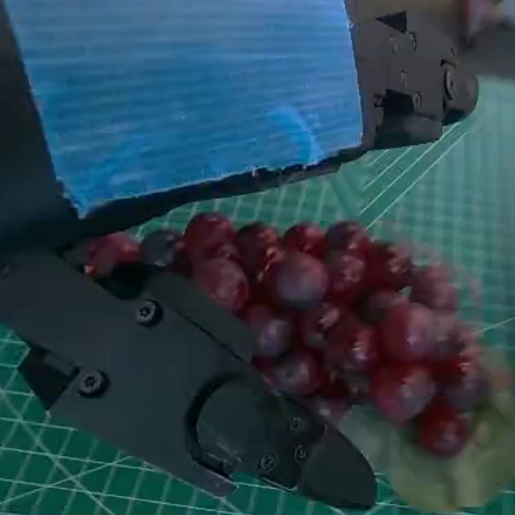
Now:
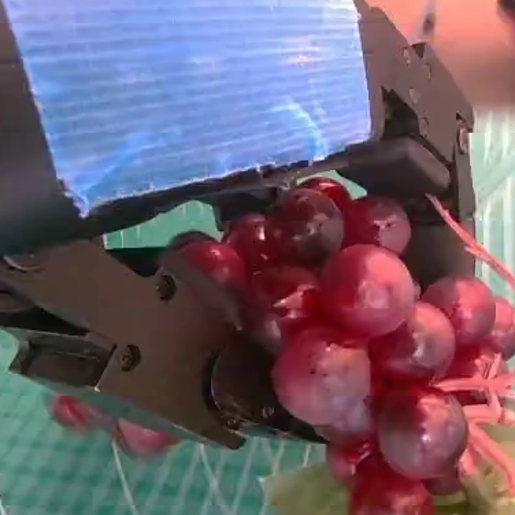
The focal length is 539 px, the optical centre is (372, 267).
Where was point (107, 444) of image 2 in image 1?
hidden
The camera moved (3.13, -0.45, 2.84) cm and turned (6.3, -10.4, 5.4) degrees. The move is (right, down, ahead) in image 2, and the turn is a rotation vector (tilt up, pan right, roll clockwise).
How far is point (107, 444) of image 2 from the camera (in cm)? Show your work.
Same point in image 1: hidden, so can't triangulate
Depth by eye ≈ 19.4 cm
